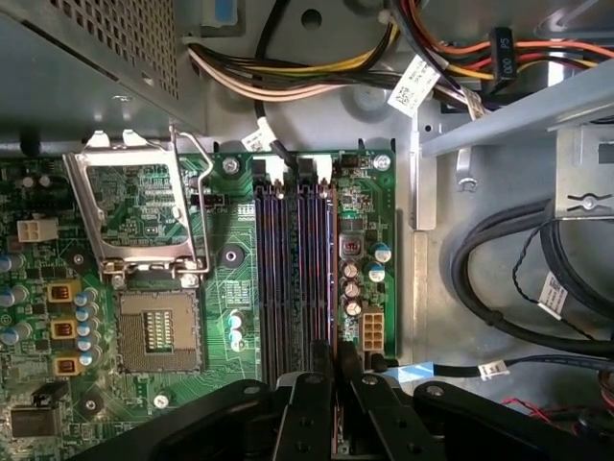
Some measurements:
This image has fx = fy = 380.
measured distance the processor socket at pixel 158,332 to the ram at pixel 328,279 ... 9 centimetres
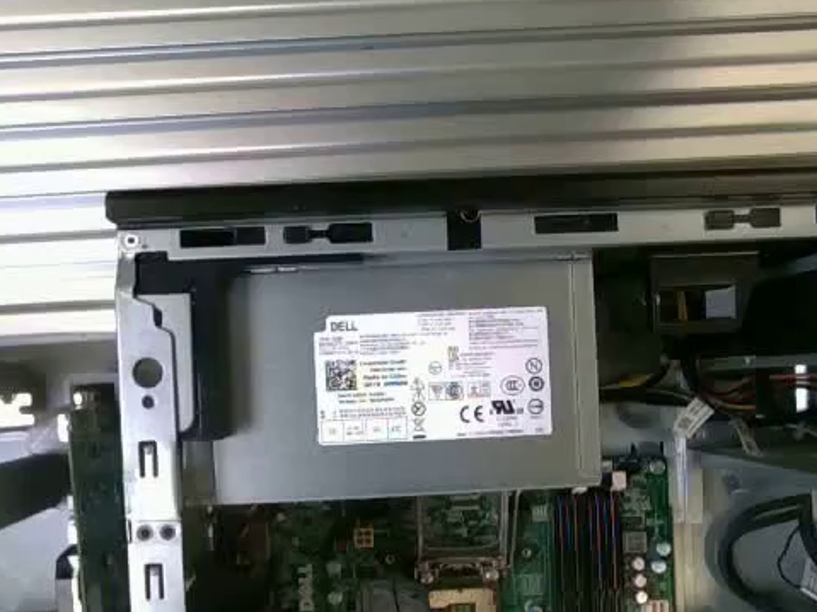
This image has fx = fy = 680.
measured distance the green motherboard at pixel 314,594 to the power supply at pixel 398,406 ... 18 centimetres
